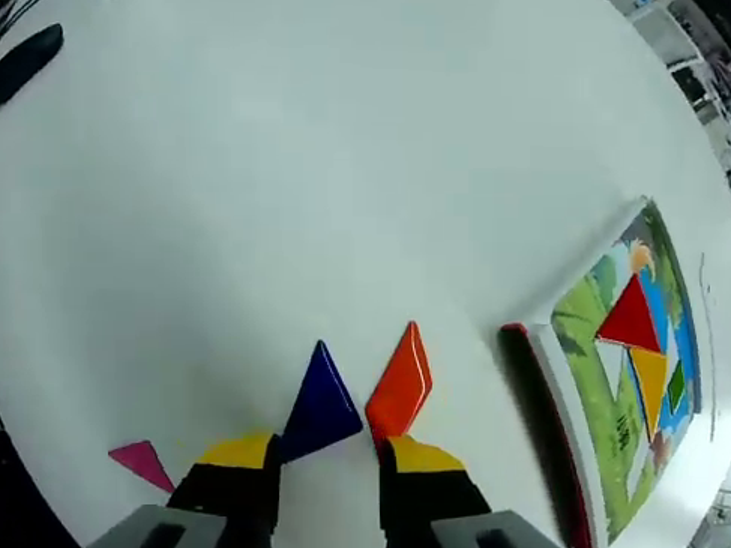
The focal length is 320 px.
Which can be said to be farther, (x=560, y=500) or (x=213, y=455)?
(x=560, y=500)

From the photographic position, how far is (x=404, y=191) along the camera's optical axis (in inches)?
5.71

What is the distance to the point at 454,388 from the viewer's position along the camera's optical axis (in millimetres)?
133

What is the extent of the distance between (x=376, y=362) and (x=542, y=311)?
0.080 m

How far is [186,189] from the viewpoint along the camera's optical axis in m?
0.127

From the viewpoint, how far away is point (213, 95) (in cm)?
13.8

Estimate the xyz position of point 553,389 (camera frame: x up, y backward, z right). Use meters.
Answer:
(-0.050, -0.118, 0.086)

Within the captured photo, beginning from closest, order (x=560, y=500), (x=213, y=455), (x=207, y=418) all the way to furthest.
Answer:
(x=213, y=455)
(x=207, y=418)
(x=560, y=500)

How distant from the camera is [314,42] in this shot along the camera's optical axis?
15.5cm

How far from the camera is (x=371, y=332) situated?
0.430ft

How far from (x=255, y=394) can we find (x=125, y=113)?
17.4 centimetres

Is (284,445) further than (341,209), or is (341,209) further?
(341,209)

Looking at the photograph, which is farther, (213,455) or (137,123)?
(137,123)

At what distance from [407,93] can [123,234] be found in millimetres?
166

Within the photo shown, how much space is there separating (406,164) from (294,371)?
108 mm

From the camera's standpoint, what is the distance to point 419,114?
0.155m

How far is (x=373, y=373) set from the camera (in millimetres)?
128

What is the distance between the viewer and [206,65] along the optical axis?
5.55 inches

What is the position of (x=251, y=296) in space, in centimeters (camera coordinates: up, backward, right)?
(-0.9, -12.5, -4.7)

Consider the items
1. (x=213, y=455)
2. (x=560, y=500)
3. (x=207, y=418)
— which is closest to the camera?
(x=213, y=455)

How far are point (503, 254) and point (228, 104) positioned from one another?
0.526 ft

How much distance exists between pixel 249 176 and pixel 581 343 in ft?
0.578

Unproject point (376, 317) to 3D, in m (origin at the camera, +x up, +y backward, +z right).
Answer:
(-0.018, -0.132, 0.005)
